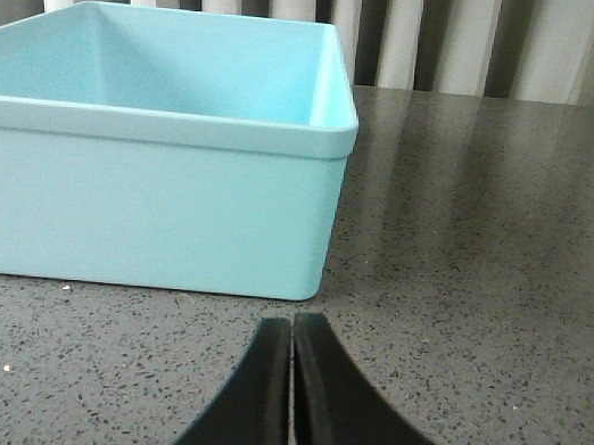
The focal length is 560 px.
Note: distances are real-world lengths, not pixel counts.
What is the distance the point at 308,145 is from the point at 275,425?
18.7 centimetres

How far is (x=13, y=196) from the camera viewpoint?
27.8cm

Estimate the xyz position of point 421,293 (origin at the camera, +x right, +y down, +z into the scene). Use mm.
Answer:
(73, 42, 329)

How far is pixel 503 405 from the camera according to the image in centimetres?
25.5

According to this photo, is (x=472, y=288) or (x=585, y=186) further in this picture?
(x=585, y=186)

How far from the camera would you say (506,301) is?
0.33m

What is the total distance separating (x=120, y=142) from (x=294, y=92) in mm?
318

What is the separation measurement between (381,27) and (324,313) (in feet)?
1.80

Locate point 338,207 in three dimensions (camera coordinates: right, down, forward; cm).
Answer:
(3.2, -1.1, 42.2)

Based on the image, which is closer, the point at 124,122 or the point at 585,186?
the point at 124,122

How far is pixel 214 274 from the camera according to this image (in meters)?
0.30

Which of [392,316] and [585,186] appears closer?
[392,316]

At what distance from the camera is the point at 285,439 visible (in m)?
0.09

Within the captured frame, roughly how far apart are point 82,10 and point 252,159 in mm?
351

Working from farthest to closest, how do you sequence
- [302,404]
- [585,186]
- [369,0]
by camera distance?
1. [369,0]
2. [585,186]
3. [302,404]

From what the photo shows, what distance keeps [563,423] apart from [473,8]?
0.59m

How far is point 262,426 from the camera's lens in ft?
0.25

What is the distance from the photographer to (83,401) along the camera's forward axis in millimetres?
240

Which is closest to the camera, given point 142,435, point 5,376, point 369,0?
point 142,435

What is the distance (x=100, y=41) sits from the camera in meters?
0.54

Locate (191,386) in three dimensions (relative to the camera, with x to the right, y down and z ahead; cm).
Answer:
(-4.7, 7.3, 25.0)

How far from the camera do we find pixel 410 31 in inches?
28.64
